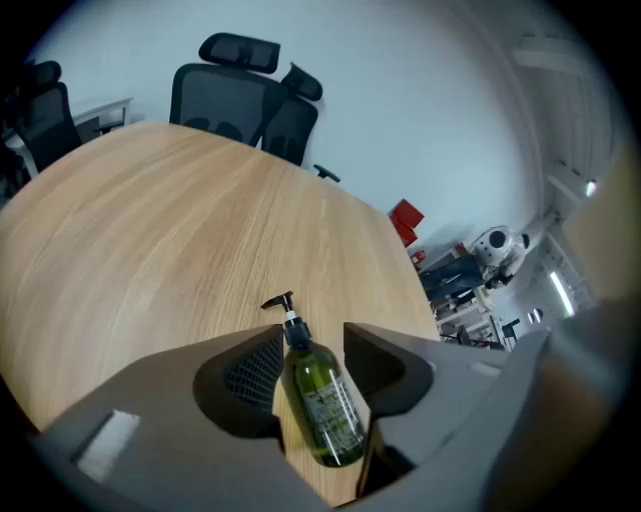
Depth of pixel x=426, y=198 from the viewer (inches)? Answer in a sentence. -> Relative to the camera, pixel x=426, y=198 sits at a depth of 44.8 inches.
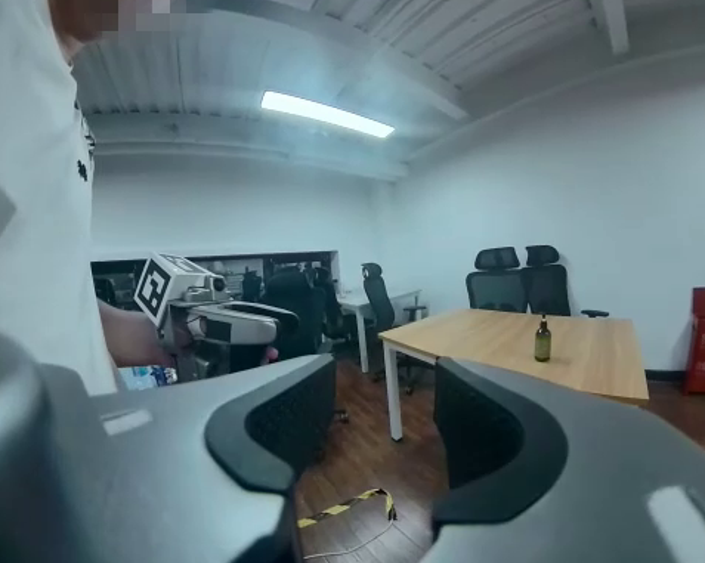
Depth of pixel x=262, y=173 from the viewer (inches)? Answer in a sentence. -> Relative to the camera, pixel x=262, y=173 sits at a depth of 78.8 inches.
